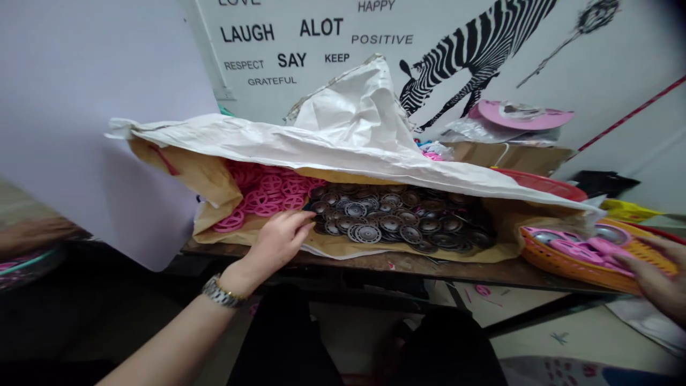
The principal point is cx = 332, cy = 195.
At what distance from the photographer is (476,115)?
1.032 metres

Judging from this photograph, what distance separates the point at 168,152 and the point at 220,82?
130.1 cm

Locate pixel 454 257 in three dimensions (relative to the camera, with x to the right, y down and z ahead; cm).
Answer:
(24.9, 16.8, 34.9)

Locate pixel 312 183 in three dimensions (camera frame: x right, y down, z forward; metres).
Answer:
(-0.076, -0.057, 0.611)

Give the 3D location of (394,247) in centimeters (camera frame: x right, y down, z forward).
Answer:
(12.9, 14.6, 35.9)

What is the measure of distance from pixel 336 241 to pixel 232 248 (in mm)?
230

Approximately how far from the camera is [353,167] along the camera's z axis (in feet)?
0.914

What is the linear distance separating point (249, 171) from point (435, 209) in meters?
0.578

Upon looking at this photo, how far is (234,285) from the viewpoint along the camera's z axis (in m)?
0.203

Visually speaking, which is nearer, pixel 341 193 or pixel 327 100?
pixel 341 193

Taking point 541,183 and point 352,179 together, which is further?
point 541,183

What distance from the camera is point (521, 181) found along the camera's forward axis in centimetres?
67.3

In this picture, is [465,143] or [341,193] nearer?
[341,193]

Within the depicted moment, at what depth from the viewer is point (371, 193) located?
48.0cm

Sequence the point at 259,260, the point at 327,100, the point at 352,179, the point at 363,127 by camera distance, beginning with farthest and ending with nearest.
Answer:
1. the point at 327,100
2. the point at 363,127
3. the point at 352,179
4. the point at 259,260

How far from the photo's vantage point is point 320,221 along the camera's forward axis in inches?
17.85

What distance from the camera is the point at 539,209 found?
0.349m

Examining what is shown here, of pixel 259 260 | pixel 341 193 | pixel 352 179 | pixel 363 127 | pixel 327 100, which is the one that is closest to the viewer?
pixel 259 260

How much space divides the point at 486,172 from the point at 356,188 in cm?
28.6

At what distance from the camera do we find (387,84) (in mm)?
580

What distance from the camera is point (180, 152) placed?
1.013ft

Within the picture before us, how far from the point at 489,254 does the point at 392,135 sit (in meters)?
0.576

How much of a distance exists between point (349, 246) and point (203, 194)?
12.97 inches
